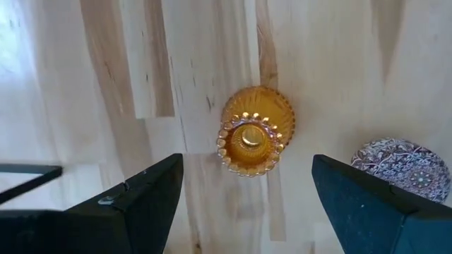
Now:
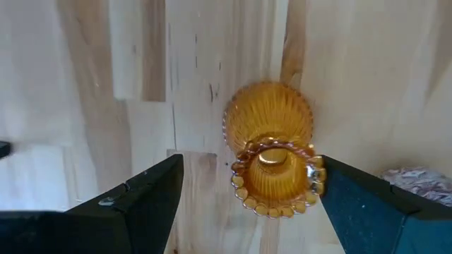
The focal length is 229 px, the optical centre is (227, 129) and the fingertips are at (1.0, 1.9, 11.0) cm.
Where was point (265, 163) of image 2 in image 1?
[248, 144]
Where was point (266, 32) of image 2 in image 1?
[244, 50]
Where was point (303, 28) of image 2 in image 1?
[271, 42]
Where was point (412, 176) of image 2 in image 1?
[380, 144]
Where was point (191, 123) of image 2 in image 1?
[196, 129]
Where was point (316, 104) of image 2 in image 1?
[294, 98]
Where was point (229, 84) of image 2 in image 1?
[222, 94]
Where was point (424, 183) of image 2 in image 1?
[387, 147]
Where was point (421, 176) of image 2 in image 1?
[387, 143]
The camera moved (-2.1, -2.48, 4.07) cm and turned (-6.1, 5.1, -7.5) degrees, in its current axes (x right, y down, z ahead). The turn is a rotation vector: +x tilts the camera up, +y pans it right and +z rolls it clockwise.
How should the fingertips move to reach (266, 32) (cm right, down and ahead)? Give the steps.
Same point in image 1: (244, 50)
Lens distortion: small
With the camera's turn undone = (244, 50) rotated by (6.1, -5.1, 7.5) degrees = (236, 24)
Parallax in x = 236 - 266 = -30 px
Pixels from centre = 236 - 227 = 9 px
Depth = (focal length * move right - pixels from centre * move ahead) / parallax = (229 * (-2.1) - 9 * 4.07) / (-30) = (-480.9 - 36.63) / (-30) = -517.53 / (-30) = 17.3 cm
Right of the camera = (x - centre x) * depth / focal length = (266 - 227) * 17.3 / 229 = 2.9 cm
Down from the camera = (y - centre y) * depth / focal length = (32 - 129) * 17.3 / 229 = -7.3 cm
From the fingertips = (right, down, depth) - fingertips = (2.9, -7.3, 17.3) - (1.0, 1.9, 11.0) = (1.9, -9.2, 6.3) cm
Between the fingers? no
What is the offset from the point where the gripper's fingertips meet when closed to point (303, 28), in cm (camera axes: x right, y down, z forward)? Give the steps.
Same point in image 1: (271, 42)
Lens distortion: small
With the camera's turn undone = (271, 42) rotated by (6.1, -5.1, 7.5) degrees = (265, 20)
Parallax in x = 265 - 303 = -38 px
Pixels from centre = 265 - 227 = 38 px
Depth = (focal length * move right - pixels from centre * move ahead) / parallax = (229 * (-2.1) - 38 * 4.07) / (-38) = (-480.9 - 154.66) / (-38) = -635.56 / (-38) = 16.7 cm
Right of the camera = (x - centre x) * depth / focal length = (303 - 227) * 16.7 / 229 = 5.5 cm
Down from the camera = (y - centre y) * depth / focal length = (28 - 129) * 16.7 / 229 = -7.4 cm
From the fingertips = (right, down, depth) - fingertips = (5.5, -7.4, 16.7) - (1.0, 1.9, 11.0) = (4.5, -9.3, 5.7) cm
Between the fingers? no
